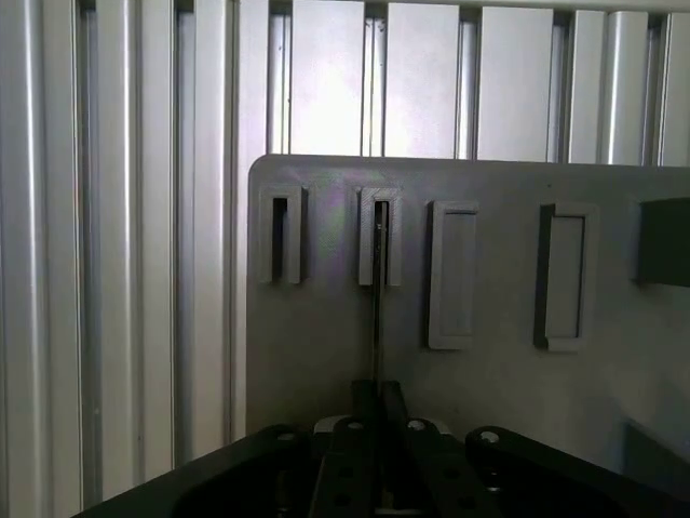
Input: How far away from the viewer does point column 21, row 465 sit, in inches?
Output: 7.1 in
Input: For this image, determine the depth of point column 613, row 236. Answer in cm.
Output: 17.5 cm
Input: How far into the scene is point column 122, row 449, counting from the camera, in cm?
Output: 18.0 cm
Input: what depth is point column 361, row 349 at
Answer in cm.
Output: 17.6 cm
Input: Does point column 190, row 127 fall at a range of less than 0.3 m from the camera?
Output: yes
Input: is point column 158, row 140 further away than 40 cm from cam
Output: no
